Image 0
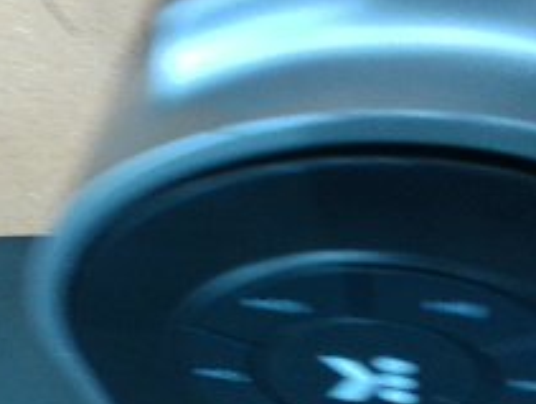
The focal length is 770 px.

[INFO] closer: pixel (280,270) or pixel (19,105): pixel (280,270)
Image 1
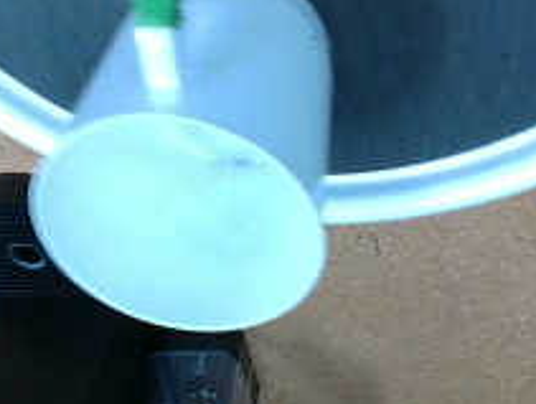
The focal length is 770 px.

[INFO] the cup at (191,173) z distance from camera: 25.1 centimetres
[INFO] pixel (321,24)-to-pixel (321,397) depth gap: 48.0 centimetres
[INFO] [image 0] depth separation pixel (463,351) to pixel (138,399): 3.1 centimetres
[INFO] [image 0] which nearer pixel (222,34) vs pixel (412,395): pixel (222,34)
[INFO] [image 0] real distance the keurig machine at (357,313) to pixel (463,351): 1.8 centimetres
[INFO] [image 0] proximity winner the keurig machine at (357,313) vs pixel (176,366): the keurig machine at (357,313)
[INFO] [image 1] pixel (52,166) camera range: 18.3 centimetres
